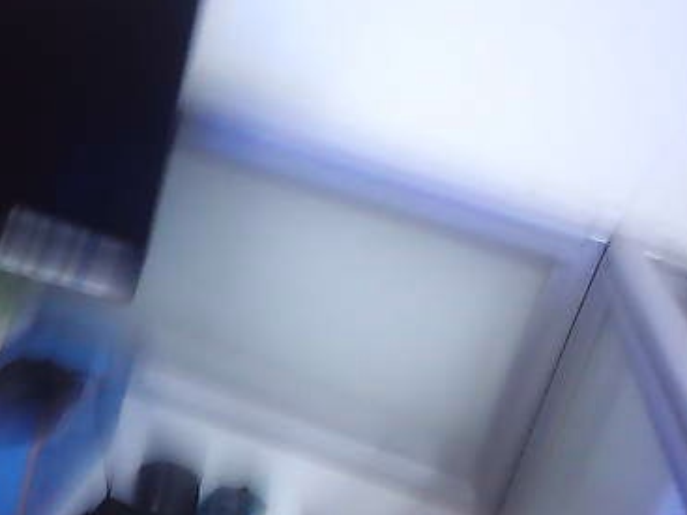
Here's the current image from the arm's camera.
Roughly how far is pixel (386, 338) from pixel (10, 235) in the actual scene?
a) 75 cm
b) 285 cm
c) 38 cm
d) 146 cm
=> c)
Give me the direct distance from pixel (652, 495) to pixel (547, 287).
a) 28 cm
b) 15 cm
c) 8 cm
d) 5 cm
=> a)
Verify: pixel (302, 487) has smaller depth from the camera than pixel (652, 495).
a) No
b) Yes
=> a)
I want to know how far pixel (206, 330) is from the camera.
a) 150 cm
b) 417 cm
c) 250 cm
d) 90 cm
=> d)
